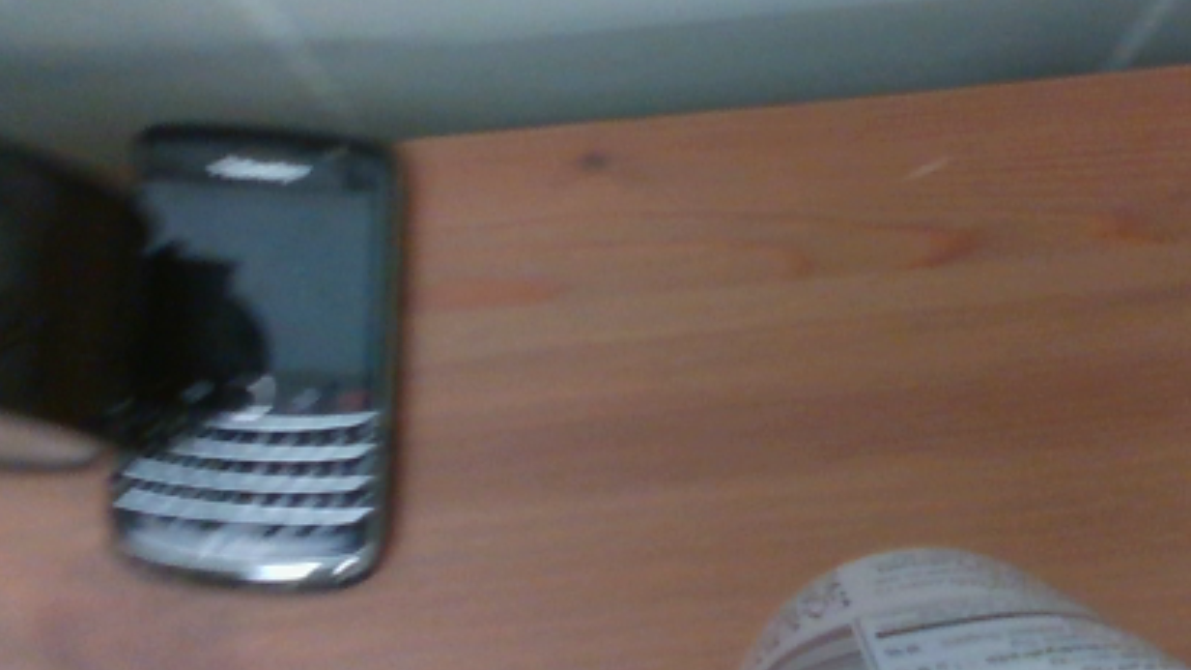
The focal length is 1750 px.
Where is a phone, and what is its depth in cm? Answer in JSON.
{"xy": [273, 250], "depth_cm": 42.8}
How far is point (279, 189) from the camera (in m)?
0.433
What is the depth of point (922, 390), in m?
0.420
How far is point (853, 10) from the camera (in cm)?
48.5
